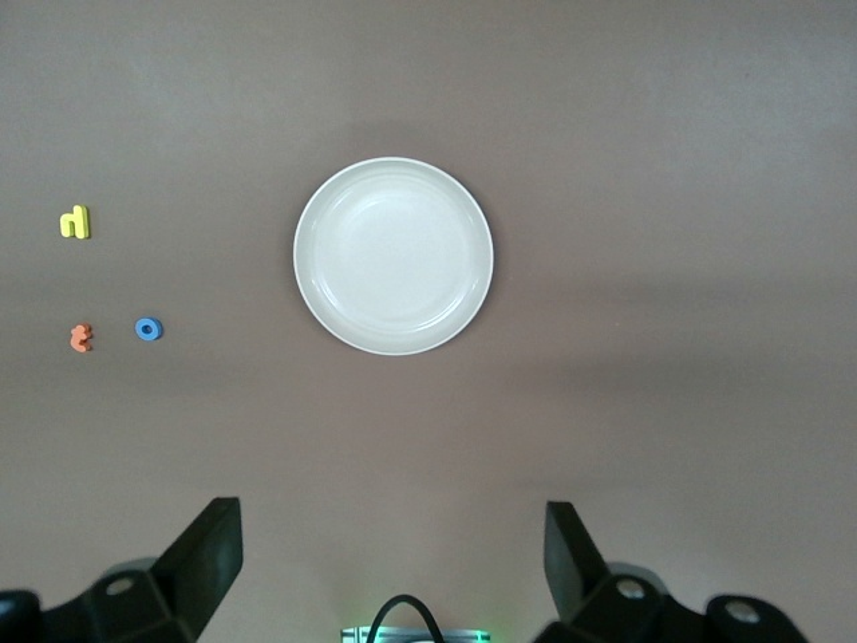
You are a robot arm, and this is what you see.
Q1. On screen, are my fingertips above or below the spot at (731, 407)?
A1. below

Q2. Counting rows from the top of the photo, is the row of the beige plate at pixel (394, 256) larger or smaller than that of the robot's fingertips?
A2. smaller

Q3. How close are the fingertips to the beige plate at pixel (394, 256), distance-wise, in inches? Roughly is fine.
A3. 16

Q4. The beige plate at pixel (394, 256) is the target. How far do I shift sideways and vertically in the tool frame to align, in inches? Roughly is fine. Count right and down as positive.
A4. (-1, -3)

